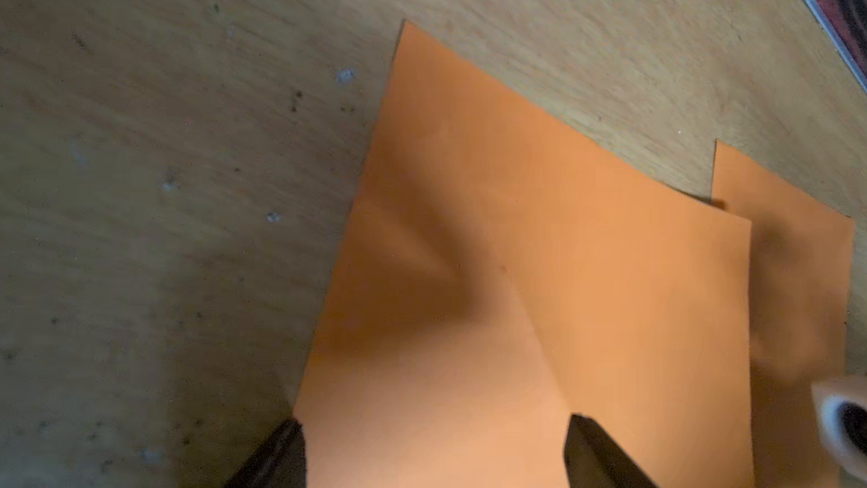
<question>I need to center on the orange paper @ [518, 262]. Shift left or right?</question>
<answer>The side of the gripper that the orange paper @ [518, 262] is on is the right.</answer>
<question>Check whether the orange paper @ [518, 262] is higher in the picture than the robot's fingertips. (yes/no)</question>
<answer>Yes.</answer>
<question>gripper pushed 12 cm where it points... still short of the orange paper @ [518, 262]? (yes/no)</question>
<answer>no</answer>
